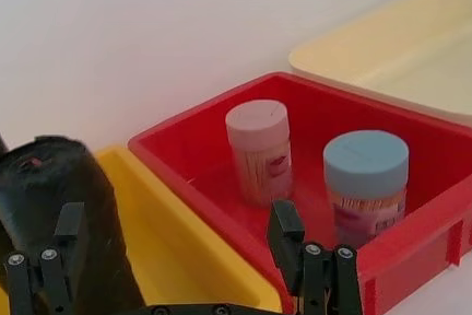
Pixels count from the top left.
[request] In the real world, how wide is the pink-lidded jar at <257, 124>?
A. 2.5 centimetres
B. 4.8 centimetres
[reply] B. 4.8 centimetres
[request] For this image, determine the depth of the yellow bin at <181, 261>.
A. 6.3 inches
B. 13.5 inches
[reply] B. 13.5 inches
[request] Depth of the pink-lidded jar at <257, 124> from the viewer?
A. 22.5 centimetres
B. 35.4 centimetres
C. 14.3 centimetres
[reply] B. 35.4 centimetres
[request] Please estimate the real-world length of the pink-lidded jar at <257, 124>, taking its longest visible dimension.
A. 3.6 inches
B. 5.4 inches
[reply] A. 3.6 inches
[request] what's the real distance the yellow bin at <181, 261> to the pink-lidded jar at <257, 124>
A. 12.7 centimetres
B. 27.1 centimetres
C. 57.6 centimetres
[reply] A. 12.7 centimetres
